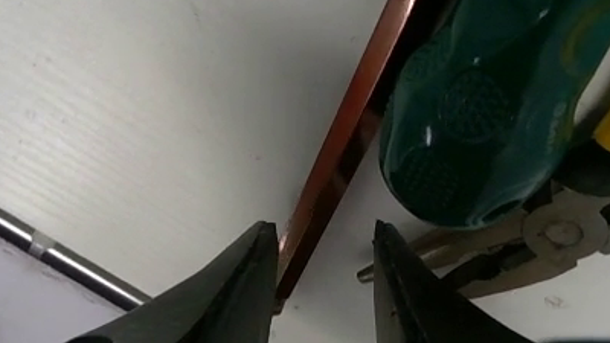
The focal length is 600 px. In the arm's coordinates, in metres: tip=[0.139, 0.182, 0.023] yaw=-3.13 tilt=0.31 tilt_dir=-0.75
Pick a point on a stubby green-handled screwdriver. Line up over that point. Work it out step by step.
Stubby green-handled screwdriver: at (476, 133)
Where the gripper would land: (335, 206)
Offset right in the picture ≈ 0.032 m
Offset up in the picture ≈ 0.048 m
Picture right, in the arm's axes = (cos(yaw), sin(yaw)) = (cos(-3.13), sin(-3.13)) = (-1.000, -0.012)
Picture up, in the arm's axes = (-sin(yaw), cos(yaw)) = (0.012, -1.000)
Move = offset right * picture right + offset up * picture up = 0.032 * (-1.000, -0.012) + 0.048 * (0.012, -1.000) = (-0.031, -0.048) m
Target = tip + move = (0.139, 0.182) + (-0.031, -0.048) = (0.108, 0.134) m
Distance to move = sqrt((-0.031)^2 + (-0.048)^2) = 0.057 m
Lined up to begin with (within 0.02 m)? 0.057 >= 0.02, so no
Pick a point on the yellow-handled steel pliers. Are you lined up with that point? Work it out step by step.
Yellow-handled steel pliers: at (609, 205)
Where the gripper would land: (335, 206)
Offset right in the picture ≈ 0.064 m
Offset up in the picture ≈ 0.017 m
Picture right, in the arm's axes = (cos(yaw), sin(yaw)) = (cos(-3.13), sin(-3.13)) = (-1.000, -0.012)
Picture up, in the arm's axes = (-sin(yaw), cos(yaw)) = (0.012, -1.000)
Move = offset right * picture right + offset up * picture up = 0.064 * (-1.000, -0.012) + 0.017 * (0.012, -1.000) = (-0.064, -0.018) m
Target = tip + move = (0.139, 0.182) + (-0.064, -0.018) = (0.075, 0.164) m
Distance to move = sqrt((-0.064)^2 + (-0.018)^2) = 0.066 m
Lined up (within 0.02 m)? 0.066 >= 0.02, so no
